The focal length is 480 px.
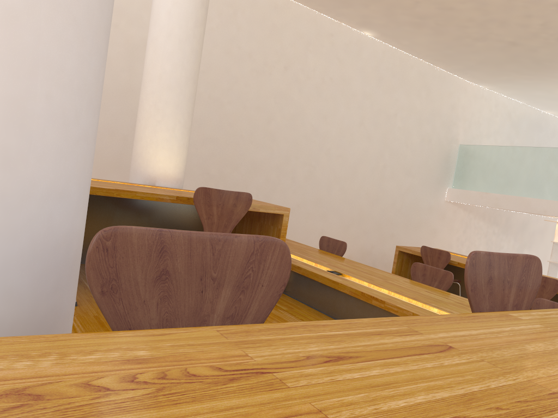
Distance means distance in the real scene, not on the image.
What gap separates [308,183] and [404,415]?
623 cm

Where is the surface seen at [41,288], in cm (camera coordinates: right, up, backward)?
(-42, -14, -86)

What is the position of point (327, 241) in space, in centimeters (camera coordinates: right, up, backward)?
(47, -31, -463)

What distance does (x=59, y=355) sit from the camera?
1.55 ft

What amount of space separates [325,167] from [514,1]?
2.96 metres

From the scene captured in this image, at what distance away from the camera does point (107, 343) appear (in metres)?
0.52

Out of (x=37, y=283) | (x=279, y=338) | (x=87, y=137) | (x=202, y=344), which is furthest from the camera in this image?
(x=87, y=137)

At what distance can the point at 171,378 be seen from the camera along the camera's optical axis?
1.50 feet

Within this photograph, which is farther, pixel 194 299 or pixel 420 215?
pixel 420 215

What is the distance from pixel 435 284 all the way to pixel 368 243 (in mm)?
3835

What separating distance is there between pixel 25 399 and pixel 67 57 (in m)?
0.63

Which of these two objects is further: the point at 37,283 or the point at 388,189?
the point at 388,189

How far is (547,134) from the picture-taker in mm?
9837

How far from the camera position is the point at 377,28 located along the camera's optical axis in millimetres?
6568

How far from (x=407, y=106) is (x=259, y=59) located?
8.95ft

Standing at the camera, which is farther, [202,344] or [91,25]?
[91,25]

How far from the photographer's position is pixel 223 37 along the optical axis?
567 centimetres

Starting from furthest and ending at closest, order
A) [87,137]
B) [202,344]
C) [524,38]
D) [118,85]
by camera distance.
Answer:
[524,38] → [118,85] → [87,137] → [202,344]

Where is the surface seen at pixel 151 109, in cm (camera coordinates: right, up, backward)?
(-96, 75, -365)

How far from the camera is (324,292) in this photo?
309 centimetres

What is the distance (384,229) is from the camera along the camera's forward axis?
7605 mm

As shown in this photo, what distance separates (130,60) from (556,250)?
7212 mm

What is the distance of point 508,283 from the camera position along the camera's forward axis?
1431 mm
